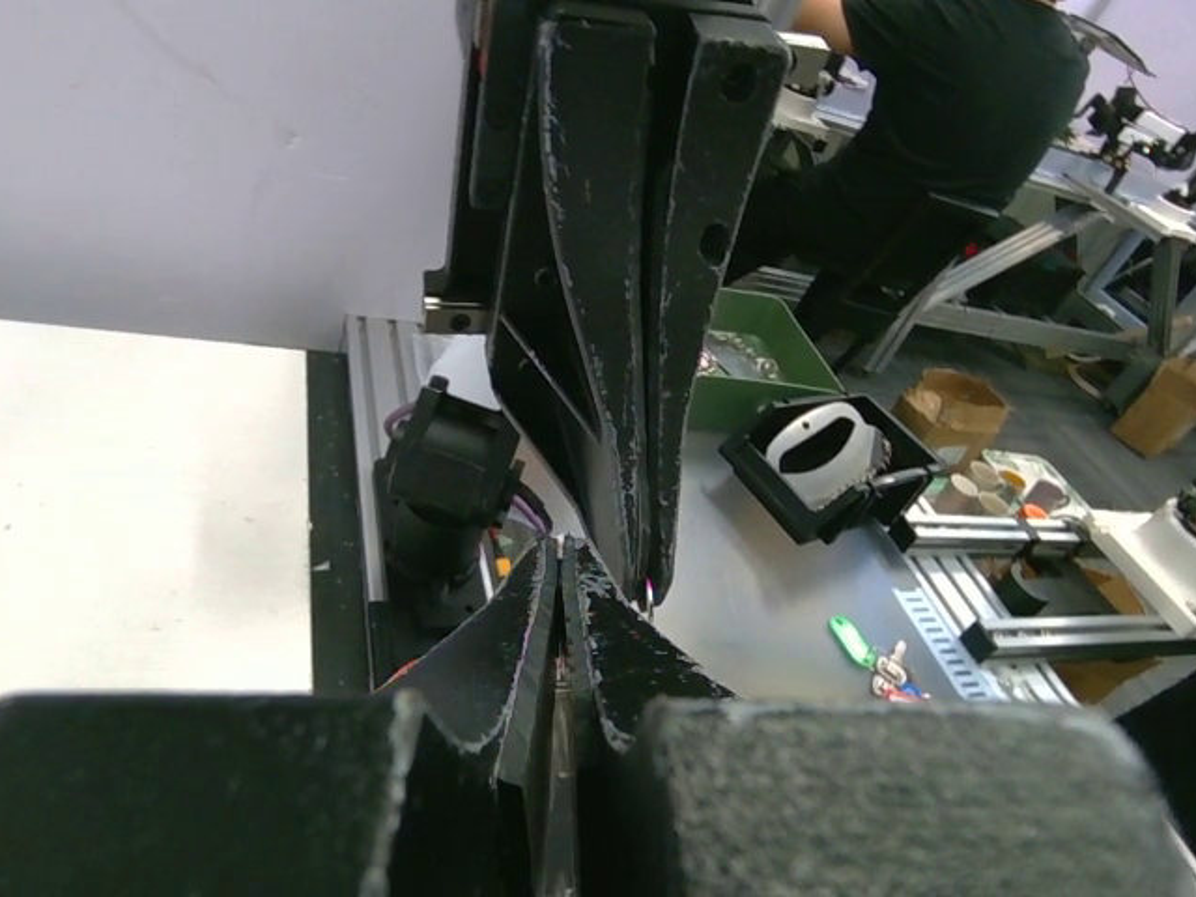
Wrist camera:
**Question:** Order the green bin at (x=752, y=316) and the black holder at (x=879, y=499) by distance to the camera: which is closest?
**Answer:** black holder

